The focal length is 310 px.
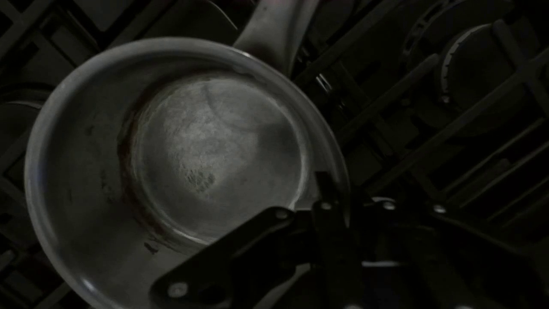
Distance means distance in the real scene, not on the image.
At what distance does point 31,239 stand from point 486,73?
43.7 cm

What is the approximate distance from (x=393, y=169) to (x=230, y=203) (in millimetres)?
127

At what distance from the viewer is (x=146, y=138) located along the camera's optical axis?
202 millimetres

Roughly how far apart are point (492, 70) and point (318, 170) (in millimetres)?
191

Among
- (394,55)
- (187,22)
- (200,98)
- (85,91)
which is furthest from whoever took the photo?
(394,55)

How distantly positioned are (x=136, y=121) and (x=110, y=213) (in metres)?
0.058

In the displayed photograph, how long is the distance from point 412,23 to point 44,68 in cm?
30.2

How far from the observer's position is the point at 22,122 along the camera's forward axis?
265 millimetres

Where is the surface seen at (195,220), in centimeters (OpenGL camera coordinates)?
(-5.9, -4.7, -22.8)

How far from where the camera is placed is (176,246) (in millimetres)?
220

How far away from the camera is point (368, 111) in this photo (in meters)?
0.230

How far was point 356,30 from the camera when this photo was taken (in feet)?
0.706

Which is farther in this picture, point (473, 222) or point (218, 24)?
point (218, 24)

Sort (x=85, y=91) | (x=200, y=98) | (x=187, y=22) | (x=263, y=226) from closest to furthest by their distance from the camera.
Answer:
(x=263, y=226)
(x=85, y=91)
(x=200, y=98)
(x=187, y=22)

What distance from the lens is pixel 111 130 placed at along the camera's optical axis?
0.179 metres

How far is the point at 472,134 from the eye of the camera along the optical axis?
0.291 m

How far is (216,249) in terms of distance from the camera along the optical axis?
0.330 ft

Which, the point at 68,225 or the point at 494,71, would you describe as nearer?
the point at 68,225

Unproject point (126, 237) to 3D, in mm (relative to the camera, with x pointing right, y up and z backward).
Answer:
(-93, -51, -195)

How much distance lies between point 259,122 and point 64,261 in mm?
129

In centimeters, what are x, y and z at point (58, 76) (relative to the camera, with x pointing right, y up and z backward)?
(-17.2, 6.3, -24.9)

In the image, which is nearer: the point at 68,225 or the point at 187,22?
the point at 68,225

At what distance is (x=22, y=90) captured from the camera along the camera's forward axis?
0.255 meters
